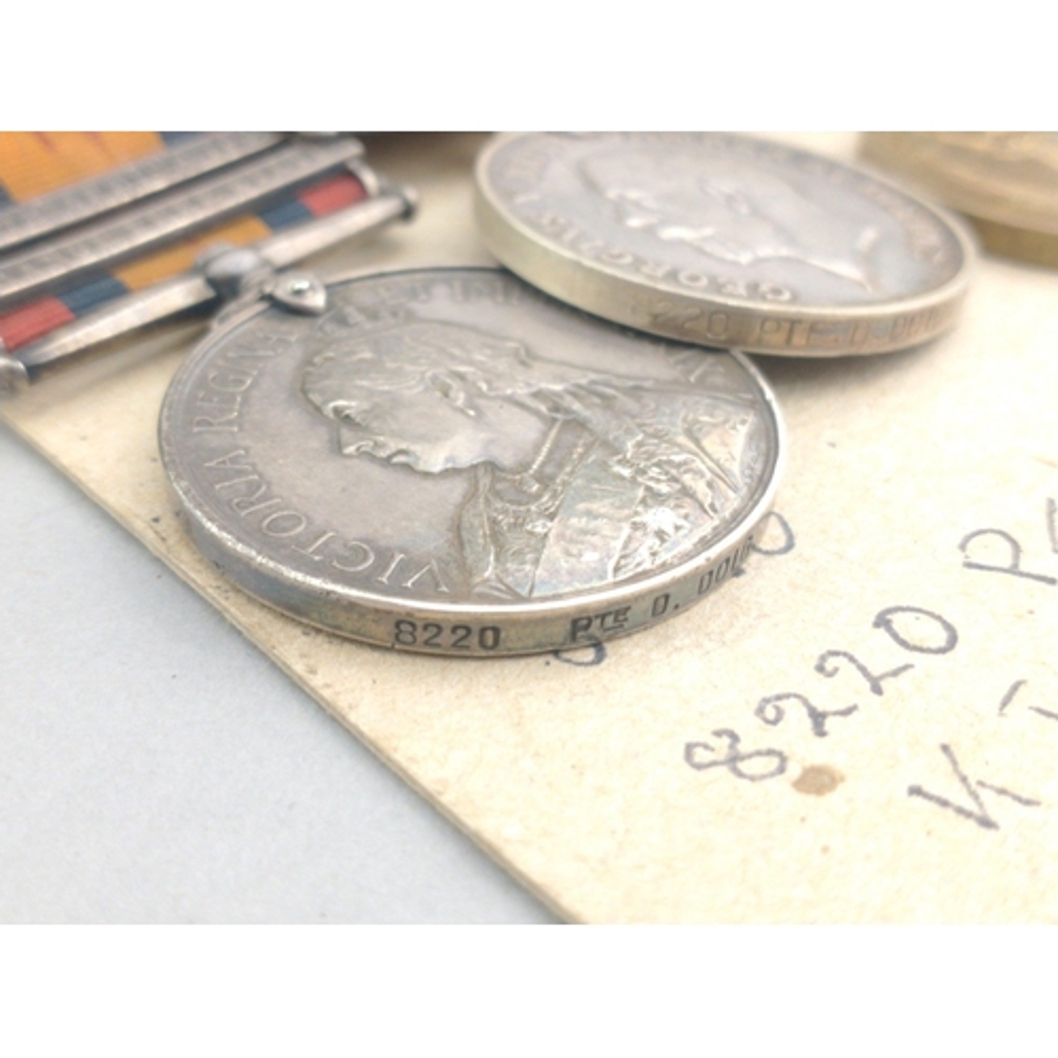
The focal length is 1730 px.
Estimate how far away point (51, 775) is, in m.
0.09
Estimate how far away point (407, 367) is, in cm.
10.8
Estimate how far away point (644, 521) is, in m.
0.10
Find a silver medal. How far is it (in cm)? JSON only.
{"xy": [466, 464], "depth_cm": 10.1}
